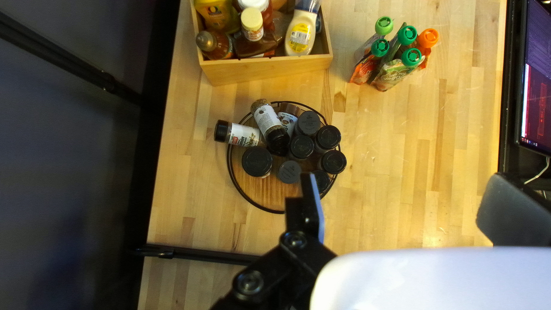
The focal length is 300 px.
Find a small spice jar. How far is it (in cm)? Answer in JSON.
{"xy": [331, 164], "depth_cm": 54.6}
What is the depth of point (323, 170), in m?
0.55
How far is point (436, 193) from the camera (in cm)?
67.4
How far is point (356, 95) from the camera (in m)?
0.69
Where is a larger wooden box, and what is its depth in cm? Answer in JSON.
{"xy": [226, 71], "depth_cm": 62.3}
